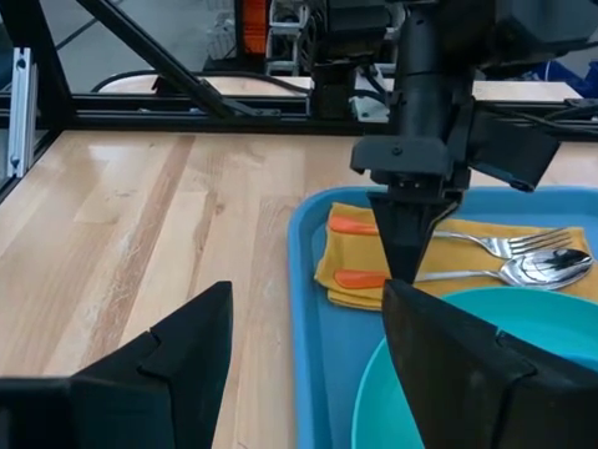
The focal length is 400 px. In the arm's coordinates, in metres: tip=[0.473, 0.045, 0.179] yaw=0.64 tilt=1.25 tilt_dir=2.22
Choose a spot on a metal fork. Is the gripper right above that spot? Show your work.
Metal fork: pixel (521, 243)
Going straight down, the gripper lands: below the image
Gap right in the image ≈ 0.218 m
Gap up in the image ≈ 0.206 m
Image right, in the arm's axes = (cos(yaw), sin(yaw)) = (cos(0.64), sin(0.64)) = (0.802, 0.597)
Image up, in the arm's axes = (-sin(yaw), cos(yaw)) = (-0.597, 0.802)
Move = gap right · image right + gap up · image up = 0.218 · (0.802, 0.597) + 0.206 · (-0.597, 0.802) = (0.052, 0.295) m
New position = tip + move = (0.473, 0.045) + (0.052, 0.295) = (0.525, 0.340) m
Distance to move = √(0.052² + 0.295²) = 0.300 m
Lined up (within 0.02 m)? 0.300 ≥ 0.02, so no
